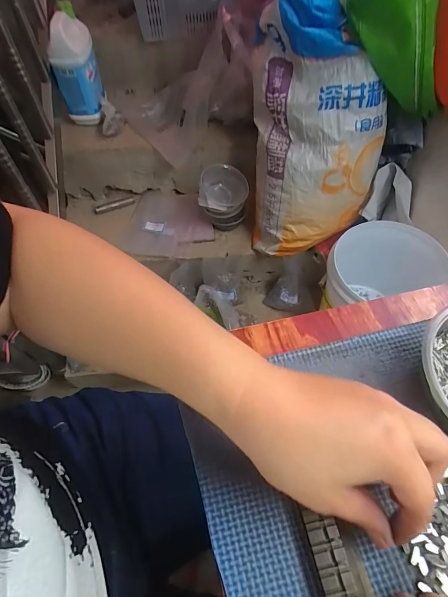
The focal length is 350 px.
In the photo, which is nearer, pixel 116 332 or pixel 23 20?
pixel 116 332

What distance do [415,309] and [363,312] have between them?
0.157 ft

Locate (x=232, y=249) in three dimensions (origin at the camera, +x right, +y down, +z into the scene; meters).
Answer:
(0.023, -0.142, 1.014)

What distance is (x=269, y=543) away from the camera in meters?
0.216

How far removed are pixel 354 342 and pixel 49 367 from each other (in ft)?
3.263

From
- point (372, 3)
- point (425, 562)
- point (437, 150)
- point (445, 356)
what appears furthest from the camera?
point (437, 150)

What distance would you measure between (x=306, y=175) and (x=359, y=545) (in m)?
0.743

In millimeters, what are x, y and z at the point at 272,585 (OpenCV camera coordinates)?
(29, 169, 206)

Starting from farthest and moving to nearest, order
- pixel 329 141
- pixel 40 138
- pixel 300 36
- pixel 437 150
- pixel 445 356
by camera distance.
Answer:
1. pixel 40 138
2. pixel 437 150
3. pixel 329 141
4. pixel 300 36
5. pixel 445 356

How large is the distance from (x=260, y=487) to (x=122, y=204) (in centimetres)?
105.9

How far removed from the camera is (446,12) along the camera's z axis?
1.854ft

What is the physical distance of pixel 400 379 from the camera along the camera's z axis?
0.901 ft

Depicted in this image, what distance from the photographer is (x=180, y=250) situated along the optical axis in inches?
40.87

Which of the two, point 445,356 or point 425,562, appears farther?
point 445,356

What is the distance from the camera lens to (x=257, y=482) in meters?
0.233

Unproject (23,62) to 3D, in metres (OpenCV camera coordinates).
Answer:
(-0.458, -0.539, 0.801)

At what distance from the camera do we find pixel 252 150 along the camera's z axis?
108.1 centimetres

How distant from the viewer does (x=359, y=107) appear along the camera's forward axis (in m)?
0.715

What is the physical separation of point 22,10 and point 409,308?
1.020 m

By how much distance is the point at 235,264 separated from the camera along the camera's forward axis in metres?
1.008

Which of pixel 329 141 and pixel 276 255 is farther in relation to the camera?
pixel 276 255

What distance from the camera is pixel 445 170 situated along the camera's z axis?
0.836m

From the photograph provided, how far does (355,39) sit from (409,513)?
77.0 cm
